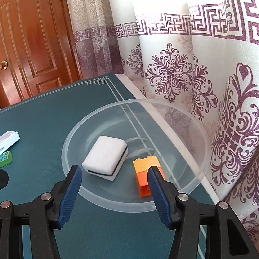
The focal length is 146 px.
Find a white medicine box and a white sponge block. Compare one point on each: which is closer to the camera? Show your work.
White medicine box: at (1, 145), depth: about 26.3 cm
White sponge block: at (106, 156), depth: about 19.7 cm
Compare the depths: 19.7 < 26.3
Answer: white sponge block
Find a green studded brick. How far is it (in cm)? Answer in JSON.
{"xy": [1, 159], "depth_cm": 24.8}
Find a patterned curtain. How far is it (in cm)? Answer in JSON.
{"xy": [232, 112], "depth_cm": 10.7}
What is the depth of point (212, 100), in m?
0.18
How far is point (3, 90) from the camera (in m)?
0.90
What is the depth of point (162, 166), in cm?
20.4
